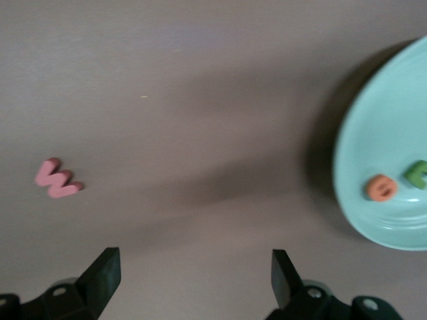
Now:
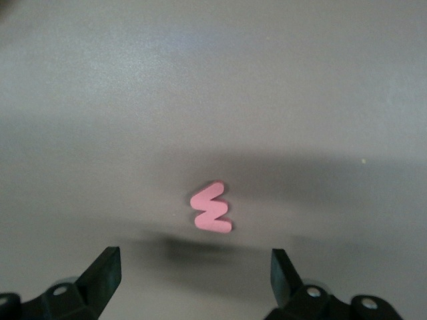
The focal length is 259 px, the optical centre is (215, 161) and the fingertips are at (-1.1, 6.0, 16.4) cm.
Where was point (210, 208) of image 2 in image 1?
[53, 180]
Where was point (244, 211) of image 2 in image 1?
[83, 172]
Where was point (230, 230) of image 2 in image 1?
[79, 189]
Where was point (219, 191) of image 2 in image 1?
[51, 166]
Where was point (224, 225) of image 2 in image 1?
[71, 187]
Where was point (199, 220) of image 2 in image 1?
[51, 192]
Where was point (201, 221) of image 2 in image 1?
[53, 192]
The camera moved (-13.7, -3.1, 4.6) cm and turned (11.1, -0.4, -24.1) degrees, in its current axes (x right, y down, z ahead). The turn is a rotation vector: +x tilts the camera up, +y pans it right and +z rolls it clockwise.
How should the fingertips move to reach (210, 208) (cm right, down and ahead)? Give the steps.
Match in image 1: (53, 180)
Lens distortion: small
With the camera's turn undone = (53, 180) rotated by (-11.1, 0.4, 24.1) degrees = (50, 161)
Shift in x = 50 - 210 = -160 px
Pixels from centre = 50 - 215 = -165 px
Depth = (focal length * move right - pixels from centre * move ahead) / shift = (259 * (-13.7) - (-165) * 4.6) / (-160) = (-3548.3 - (-759)) / (-160) = -2789.3 / (-160) = 17.4 cm
Right of the camera = (x - centre x) * depth / focal length = (210 - 215) * 17.4 / 259 = -0.3 cm
Down from the camera = (y - centre y) * depth / focal length = (208 - 161) * 17.4 / 259 = 3.2 cm
Offset = (right, down, depth) - fingertips = (-0.3, 3.2, 17.4) - (-1.1, 6.0, 16.4) = (0.8, -2.8, 1.0) cm
Is that point where the fingertips would close? no
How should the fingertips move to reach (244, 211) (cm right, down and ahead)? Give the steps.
Match in image 1: (83, 172)
Lens distortion: small
With the camera's turn undone = (83, 172) rotated by (-11.1, 0.4, 24.1) degrees = (81, 166)
Shift in x = 81 - 244 = -163 px
Pixels from centre = 81 - 215 = -134 px
Depth = (focal length * move right - pixels from centre * move ahead) / shift = (259 * (-13.7) - (-134) * 4.6) / (-163) = (-3548.3 - (-616.4)) / (-163) = -2931.9 / (-163) = 18.0 cm
Right of the camera = (x - centre x) * depth / focal length = (244 - 215) * 18.0 / 259 = 2.0 cm
Down from the camera = (y - centre y) * depth / focal length = (211 - 161) * 18.0 / 259 = 3.5 cm
Offset = (right, down, depth) - fingertips = (2.0, 3.5, 18.0) - (-1.1, 6.0, 16.4) = (3.1, -2.5, 1.6) cm
Is that point where the fingertips would close? no
